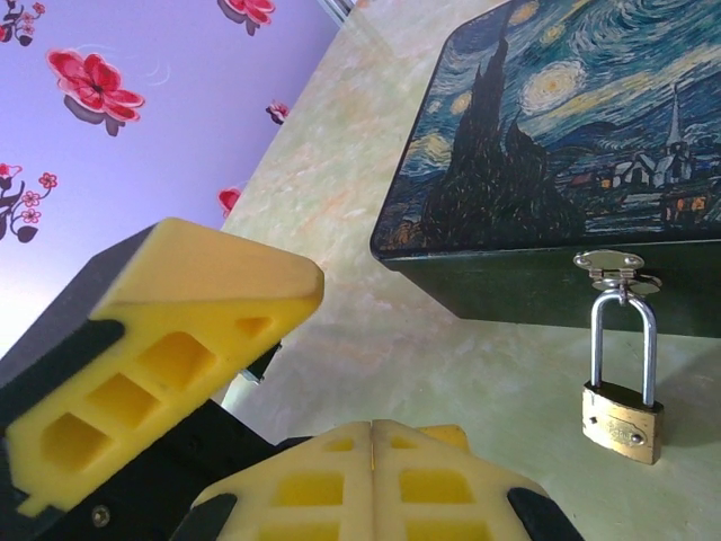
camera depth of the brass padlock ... 0.179 m.
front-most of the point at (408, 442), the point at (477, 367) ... The point at (408, 442).
